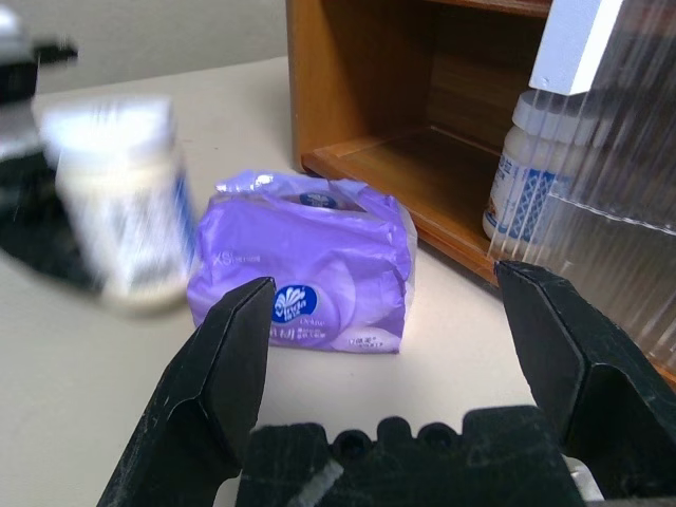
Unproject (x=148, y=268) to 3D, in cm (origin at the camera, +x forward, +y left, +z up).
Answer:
(20.5, 9.1, -0.9)

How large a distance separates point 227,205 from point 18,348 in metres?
0.122

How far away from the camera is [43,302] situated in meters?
0.224

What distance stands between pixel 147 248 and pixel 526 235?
0.200m

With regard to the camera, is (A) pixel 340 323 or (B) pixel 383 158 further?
(B) pixel 383 158

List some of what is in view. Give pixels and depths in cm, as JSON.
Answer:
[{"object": "purple box", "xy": [305, 269], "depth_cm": 18.6}]

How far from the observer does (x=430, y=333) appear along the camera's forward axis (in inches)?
9.35

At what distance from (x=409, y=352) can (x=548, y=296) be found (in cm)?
14.9

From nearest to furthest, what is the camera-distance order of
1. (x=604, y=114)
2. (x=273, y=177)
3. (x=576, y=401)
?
(x=576, y=401), (x=604, y=114), (x=273, y=177)

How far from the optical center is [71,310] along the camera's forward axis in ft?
0.727

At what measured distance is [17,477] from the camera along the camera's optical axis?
0.503ft

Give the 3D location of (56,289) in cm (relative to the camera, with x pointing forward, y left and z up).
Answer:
(23.2, 15.7, -2.2)

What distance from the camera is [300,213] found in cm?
21.0

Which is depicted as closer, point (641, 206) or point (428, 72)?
point (641, 206)

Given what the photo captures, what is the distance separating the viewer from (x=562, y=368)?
0.073m

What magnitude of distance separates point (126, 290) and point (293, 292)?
0.290 ft

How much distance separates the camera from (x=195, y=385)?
6.8cm

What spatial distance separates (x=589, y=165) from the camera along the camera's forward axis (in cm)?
19.5
